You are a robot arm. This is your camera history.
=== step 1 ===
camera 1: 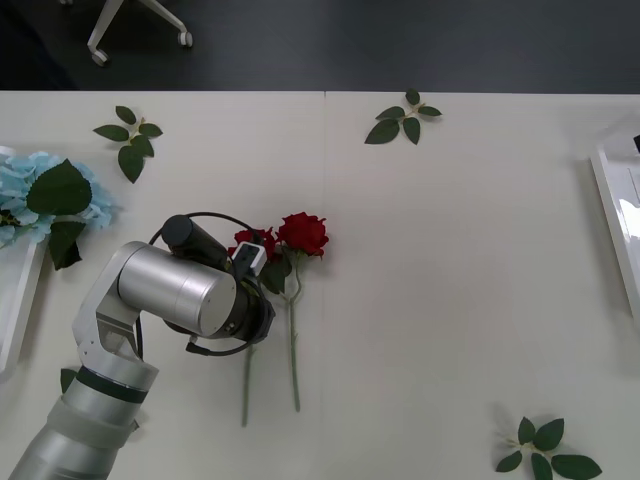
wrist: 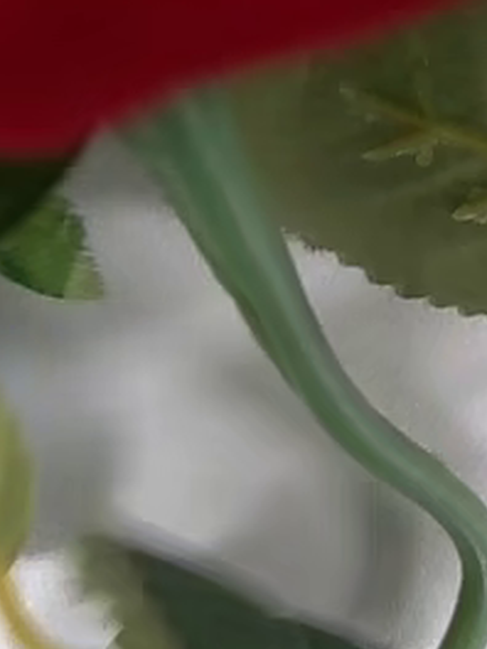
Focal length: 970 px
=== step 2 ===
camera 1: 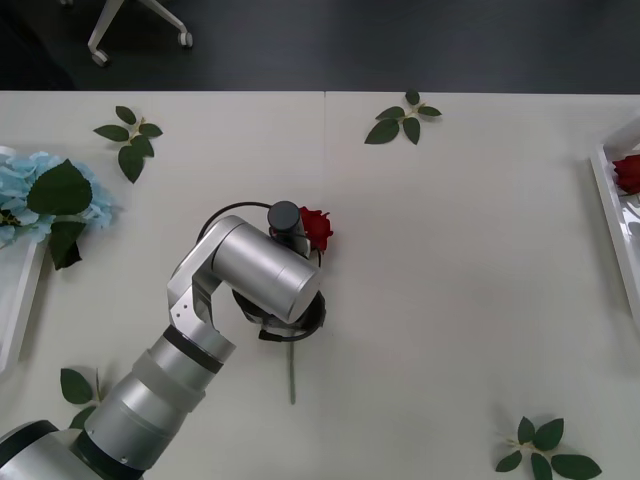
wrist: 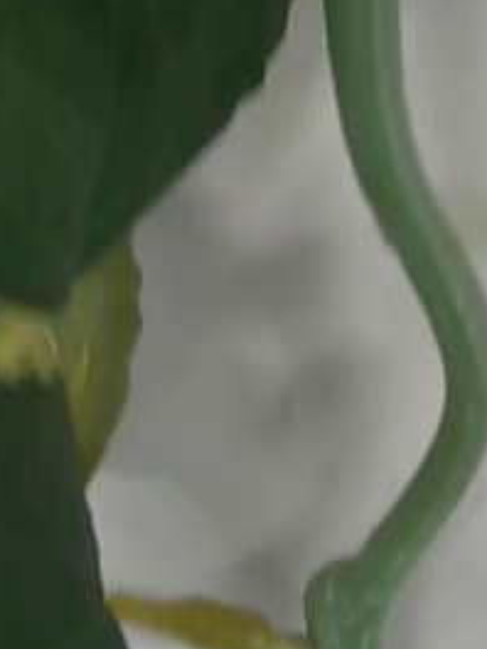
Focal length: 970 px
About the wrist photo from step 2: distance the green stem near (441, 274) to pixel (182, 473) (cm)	2.9
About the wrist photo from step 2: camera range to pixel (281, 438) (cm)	8.7
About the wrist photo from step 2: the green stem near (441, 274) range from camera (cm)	8.0
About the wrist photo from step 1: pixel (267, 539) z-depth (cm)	9.8
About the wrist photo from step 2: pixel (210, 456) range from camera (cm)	8.7
